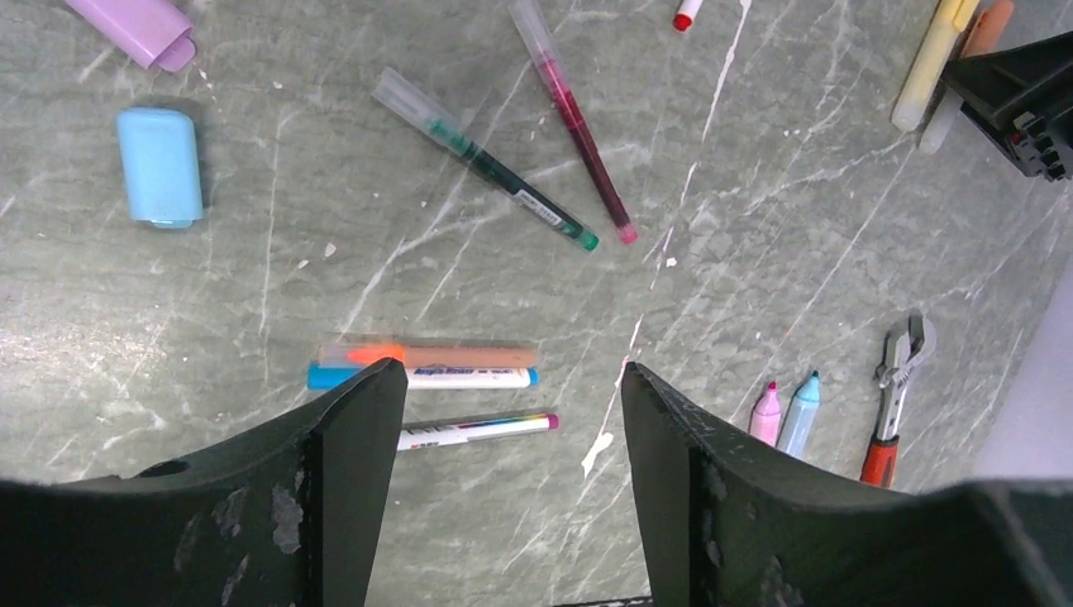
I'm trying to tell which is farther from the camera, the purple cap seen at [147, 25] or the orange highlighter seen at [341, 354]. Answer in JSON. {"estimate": "orange highlighter"}
